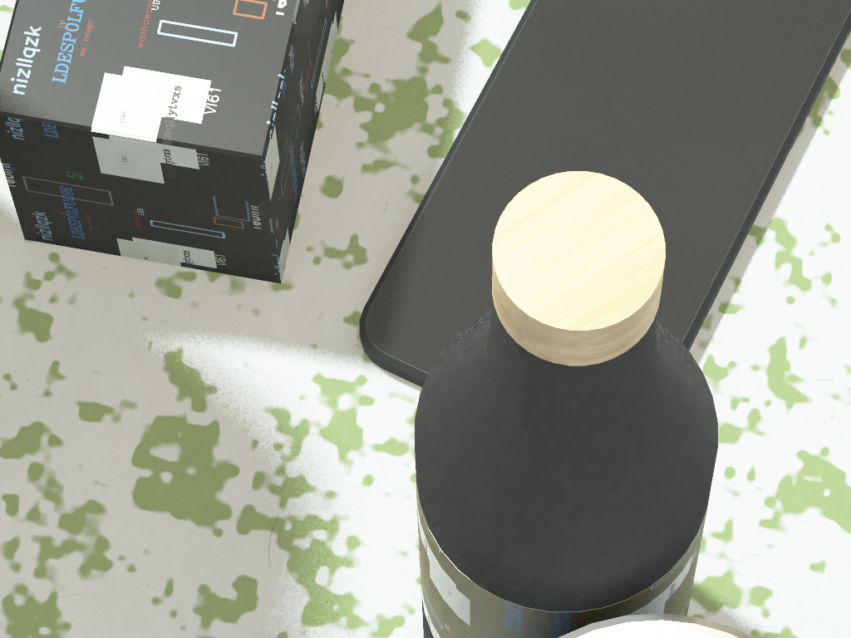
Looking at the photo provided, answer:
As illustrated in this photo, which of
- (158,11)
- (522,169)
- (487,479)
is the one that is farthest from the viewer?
(522,169)

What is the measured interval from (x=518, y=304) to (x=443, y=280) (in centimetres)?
24.3

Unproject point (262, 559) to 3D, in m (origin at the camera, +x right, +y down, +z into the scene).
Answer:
(-0.038, 0.057, 0.840)

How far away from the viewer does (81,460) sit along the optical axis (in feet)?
2.788

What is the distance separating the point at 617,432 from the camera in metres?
0.663

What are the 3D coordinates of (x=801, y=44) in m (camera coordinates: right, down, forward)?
(0.092, -0.068, 0.879)

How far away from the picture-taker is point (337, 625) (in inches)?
32.83

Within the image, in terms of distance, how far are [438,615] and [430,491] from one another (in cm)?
7.5

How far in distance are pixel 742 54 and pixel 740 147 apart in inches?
0.99

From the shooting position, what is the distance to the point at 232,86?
0.803 metres

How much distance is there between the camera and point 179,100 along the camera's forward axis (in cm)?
80.2

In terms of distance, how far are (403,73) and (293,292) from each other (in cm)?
6.4

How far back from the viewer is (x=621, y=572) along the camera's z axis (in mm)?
697

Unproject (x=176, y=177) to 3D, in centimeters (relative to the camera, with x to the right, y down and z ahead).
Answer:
(-5.7, -3.2, 81.6)

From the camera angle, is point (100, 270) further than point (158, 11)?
Yes

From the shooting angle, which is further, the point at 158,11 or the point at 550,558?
the point at 158,11

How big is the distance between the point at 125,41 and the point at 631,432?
19.6cm

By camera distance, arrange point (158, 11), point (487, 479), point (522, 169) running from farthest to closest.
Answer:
1. point (522, 169)
2. point (158, 11)
3. point (487, 479)

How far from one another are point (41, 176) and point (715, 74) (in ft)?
0.554

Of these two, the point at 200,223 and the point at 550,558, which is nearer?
the point at 550,558

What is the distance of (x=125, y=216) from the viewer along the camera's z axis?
2.768 ft

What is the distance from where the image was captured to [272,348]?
86.0cm

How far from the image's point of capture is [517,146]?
869 mm
